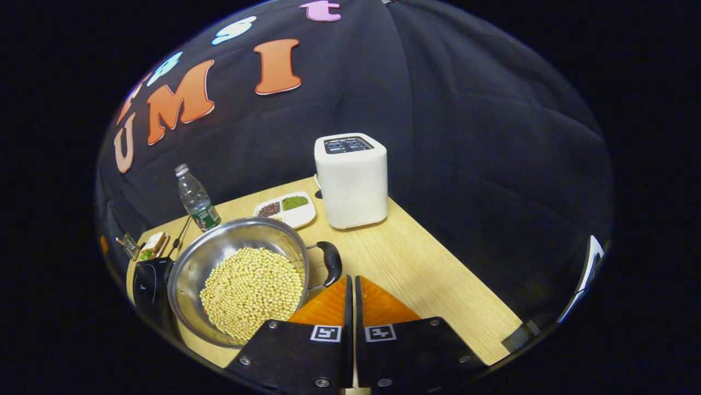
Estimate how far from the lens the spot at x=409, y=173 is.
1: 48.5 cm
2: 29.0 cm
3: 17.4 cm
4: 81.1 cm
Answer:
4
The white toaster @ x=350, y=180: less than 20 cm from camera?
1: Yes
2: No
Answer:
2
Please determine whether the spot at x=336, y=218 is closer to the camera than the spot at x=337, y=108.
1: Yes
2: No
Answer:
1
depth of the spot at x=395, y=179
1: 22.3 cm
2: 80.2 cm
3: 42.2 cm
Answer:
2
Which is more close to camera, the spot at x=298, y=269 or the spot at x=374, y=82?
1: the spot at x=374, y=82
2: the spot at x=298, y=269
Answer:
2
depth from camera for the spot at x=334, y=77
1: 99.4 cm
2: 50.4 cm
3: 196.0 cm
Answer:
2
